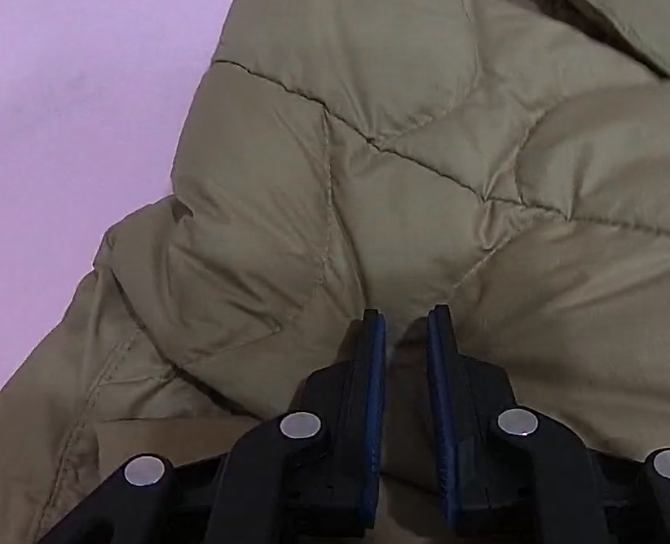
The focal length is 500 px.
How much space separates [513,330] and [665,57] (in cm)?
12.2

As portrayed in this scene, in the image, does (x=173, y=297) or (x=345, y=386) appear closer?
(x=345, y=386)

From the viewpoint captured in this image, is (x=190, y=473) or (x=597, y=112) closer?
(x=190, y=473)

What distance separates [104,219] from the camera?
0.172m

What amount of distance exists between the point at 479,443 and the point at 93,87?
0.727 feet

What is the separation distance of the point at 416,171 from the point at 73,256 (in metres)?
0.125

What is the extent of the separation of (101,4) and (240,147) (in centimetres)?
20.2

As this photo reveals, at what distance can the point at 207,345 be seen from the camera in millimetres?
119

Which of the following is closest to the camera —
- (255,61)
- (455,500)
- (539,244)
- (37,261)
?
(455,500)

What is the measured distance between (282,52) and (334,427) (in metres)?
0.105

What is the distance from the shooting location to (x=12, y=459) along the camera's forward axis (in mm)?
117

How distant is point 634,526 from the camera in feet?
0.198

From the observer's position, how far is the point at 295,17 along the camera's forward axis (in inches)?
5.50

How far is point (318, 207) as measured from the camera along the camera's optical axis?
123mm

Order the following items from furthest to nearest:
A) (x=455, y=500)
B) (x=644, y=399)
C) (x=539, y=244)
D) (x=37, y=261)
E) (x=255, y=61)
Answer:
1. (x=37, y=261)
2. (x=255, y=61)
3. (x=539, y=244)
4. (x=644, y=399)
5. (x=455, y=500)

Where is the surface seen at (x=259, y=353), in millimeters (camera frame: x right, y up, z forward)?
(-18, -19, 116)

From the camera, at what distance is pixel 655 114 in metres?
0.123

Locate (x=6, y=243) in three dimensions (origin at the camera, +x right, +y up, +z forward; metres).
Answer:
(-0.130, 0.006, 0.168)

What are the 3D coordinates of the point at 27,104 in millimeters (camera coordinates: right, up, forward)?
(-156, 75, 206)

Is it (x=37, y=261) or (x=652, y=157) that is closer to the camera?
(x=652, y=157)

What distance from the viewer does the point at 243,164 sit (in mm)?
122

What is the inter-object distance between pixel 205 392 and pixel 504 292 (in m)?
0.077

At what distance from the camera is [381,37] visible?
136 mm
